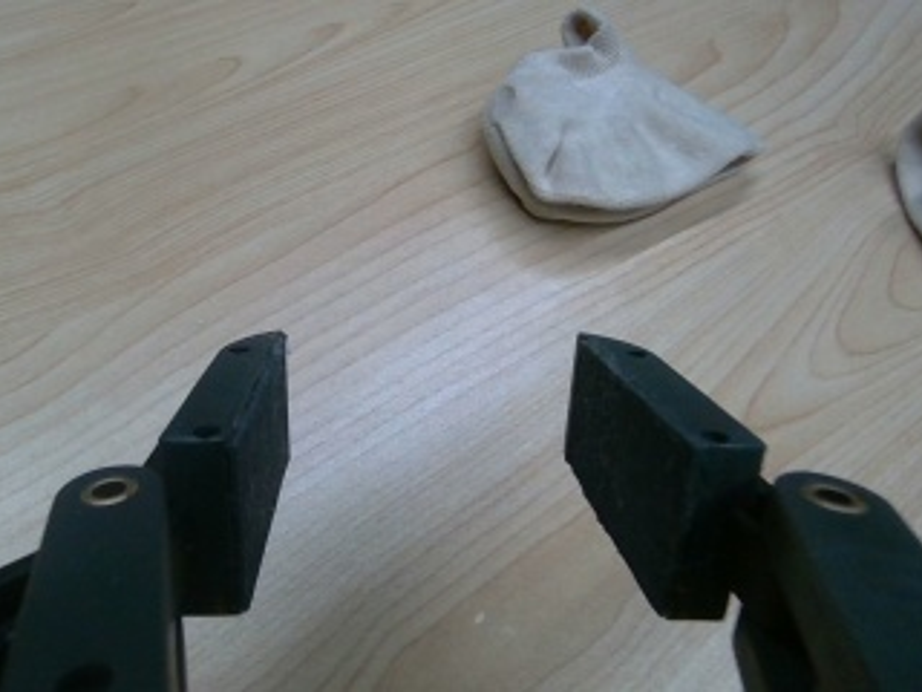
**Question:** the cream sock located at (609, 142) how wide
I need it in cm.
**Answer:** 6.5 cm

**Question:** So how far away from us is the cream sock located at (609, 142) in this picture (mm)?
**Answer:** 198 mm

